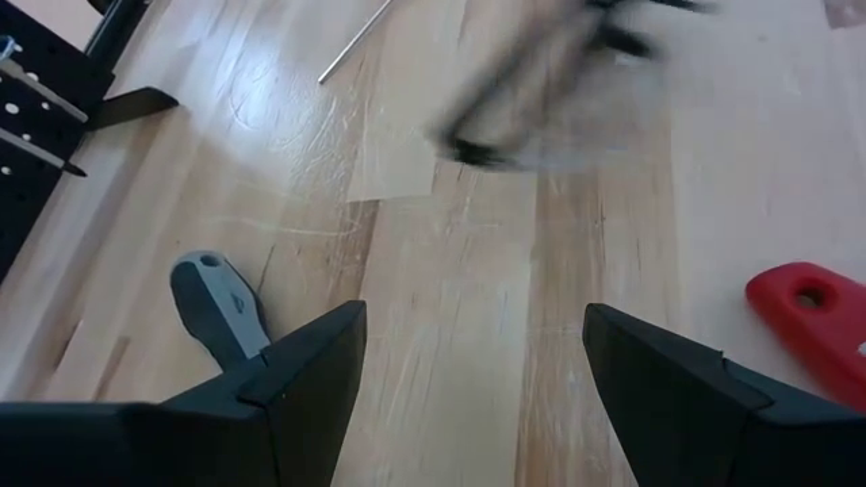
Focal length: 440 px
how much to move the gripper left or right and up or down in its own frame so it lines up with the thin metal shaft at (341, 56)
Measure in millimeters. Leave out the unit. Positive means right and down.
(-67, -75)
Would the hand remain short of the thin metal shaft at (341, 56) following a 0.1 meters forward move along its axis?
yes
